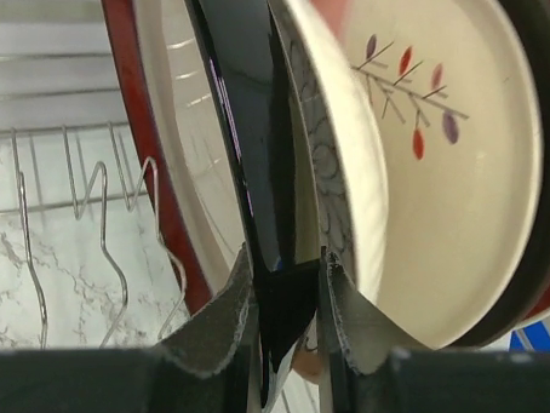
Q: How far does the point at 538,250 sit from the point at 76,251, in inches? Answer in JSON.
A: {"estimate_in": 10.5}
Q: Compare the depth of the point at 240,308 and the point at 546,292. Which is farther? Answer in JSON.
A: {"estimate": "point at 546,292"}
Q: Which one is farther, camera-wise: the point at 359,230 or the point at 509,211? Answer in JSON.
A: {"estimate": "point at 509,211"}
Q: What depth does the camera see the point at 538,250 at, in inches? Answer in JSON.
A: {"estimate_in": 7.1}
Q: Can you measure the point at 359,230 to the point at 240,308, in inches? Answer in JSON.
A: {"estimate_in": 2.9}
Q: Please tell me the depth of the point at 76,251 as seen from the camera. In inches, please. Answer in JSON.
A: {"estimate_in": 12.3}
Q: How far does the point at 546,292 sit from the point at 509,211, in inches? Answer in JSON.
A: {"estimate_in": 1.7}
